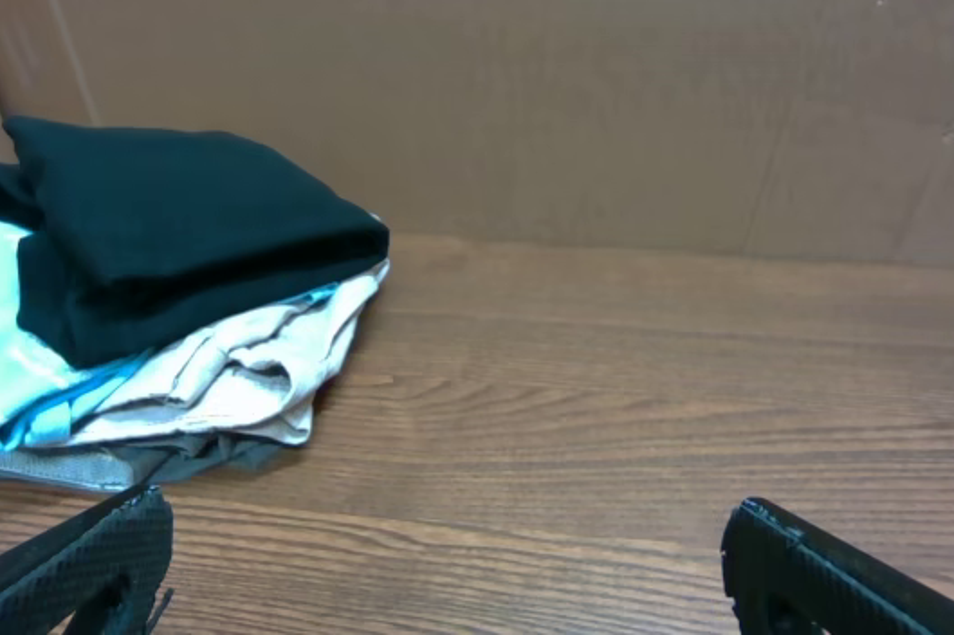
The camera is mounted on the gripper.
how far to the black fabric located at column 188, row 228 from the fingertips
[1] 29 cm [2] 52 cm
-> 1
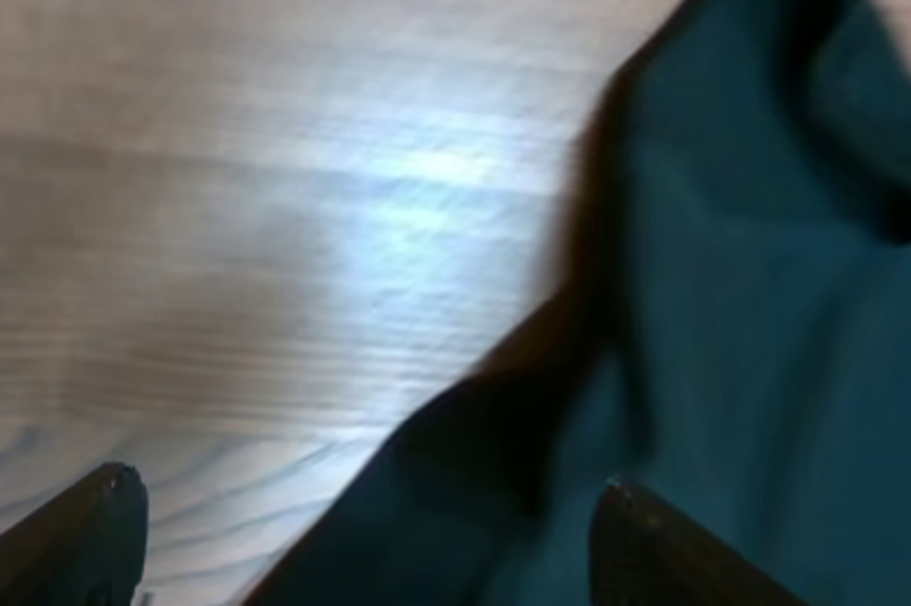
how far to the dark fabric located at column 828, row 363 from the fingertips
[1] 16 cm [2] 25 cm
-> 2
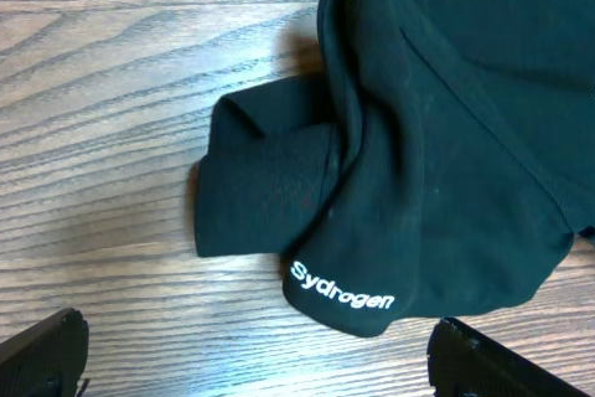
how far to the dark fabric located at column 418, row 168 from the fingertips
[1] 2 cm [2] 3 cm [3] 10 cm [4] 5 cm
-> 3
